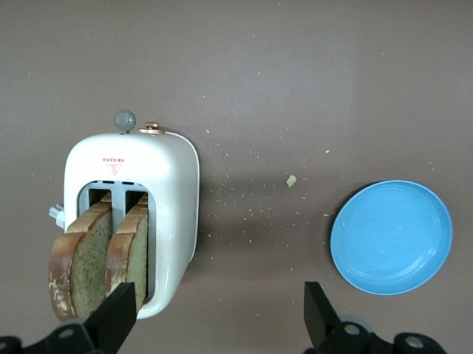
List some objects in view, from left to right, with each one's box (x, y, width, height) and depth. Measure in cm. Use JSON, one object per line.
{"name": "bread slice", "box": [49, 196, 63, 125], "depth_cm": 26.4}
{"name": "white toaster", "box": [50, 110, 150, 209], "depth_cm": 31.4}
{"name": "bread slice", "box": [106, 196, 42, 116], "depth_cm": 25.8}
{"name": "blue plate", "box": [331, 180, 122, 115], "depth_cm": 48.4}

